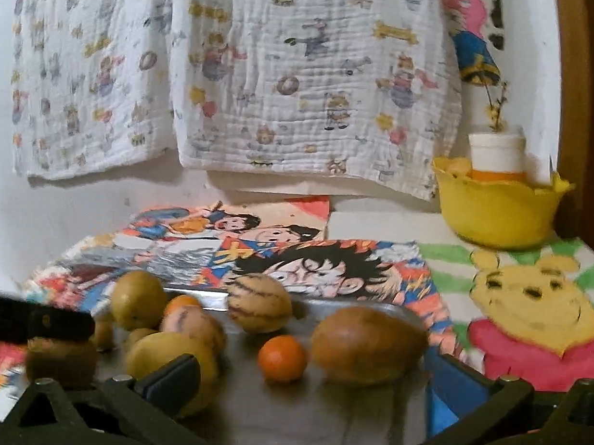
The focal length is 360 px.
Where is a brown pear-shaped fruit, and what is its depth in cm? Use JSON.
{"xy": [361, 346], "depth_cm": 21.6}
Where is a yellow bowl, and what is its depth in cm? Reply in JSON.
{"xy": [503, 215], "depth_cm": 40.4}
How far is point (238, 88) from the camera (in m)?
0.523
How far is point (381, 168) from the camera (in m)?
0.554
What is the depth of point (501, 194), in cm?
38.6
